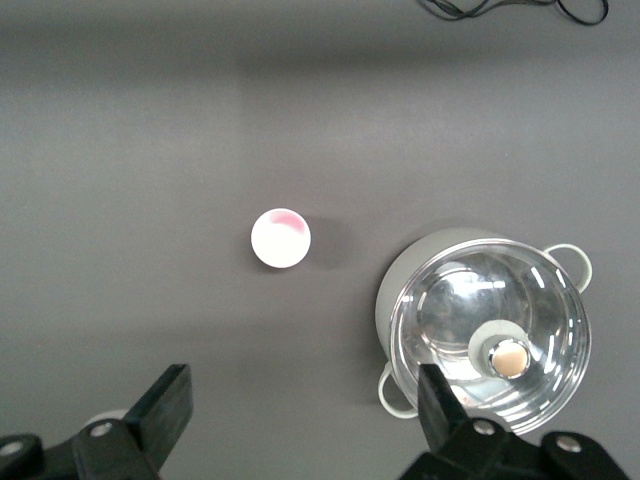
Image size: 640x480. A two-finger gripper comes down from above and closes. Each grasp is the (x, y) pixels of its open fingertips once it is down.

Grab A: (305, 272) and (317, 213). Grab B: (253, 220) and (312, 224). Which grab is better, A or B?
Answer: B

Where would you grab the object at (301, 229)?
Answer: [[263, 210], [278, 268]]

